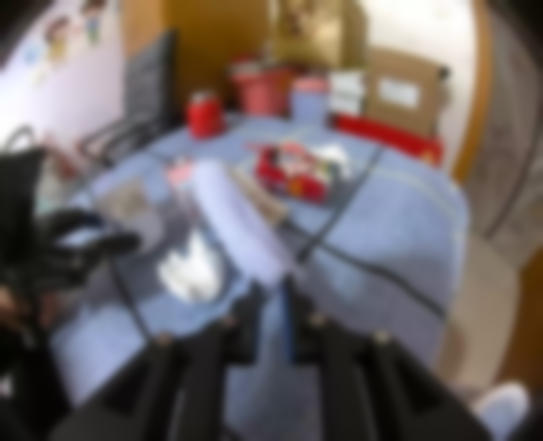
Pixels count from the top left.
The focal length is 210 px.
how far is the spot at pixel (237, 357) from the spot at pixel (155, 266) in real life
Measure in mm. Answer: 153 mm
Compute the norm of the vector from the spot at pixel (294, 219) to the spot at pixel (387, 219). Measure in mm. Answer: ~102 mm
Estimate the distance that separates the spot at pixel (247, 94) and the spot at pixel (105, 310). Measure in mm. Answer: It's about 844 mm.
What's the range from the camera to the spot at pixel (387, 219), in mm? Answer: 200 mm, roughly.
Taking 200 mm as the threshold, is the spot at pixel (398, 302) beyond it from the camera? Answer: No
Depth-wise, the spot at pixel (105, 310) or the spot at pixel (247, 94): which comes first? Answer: The spot at pixel (105, 310).
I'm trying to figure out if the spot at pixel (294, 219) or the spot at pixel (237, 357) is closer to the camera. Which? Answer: I'd say the spot at pixel (237, 357).
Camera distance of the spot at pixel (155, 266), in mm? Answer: Estimated at 179 mm.
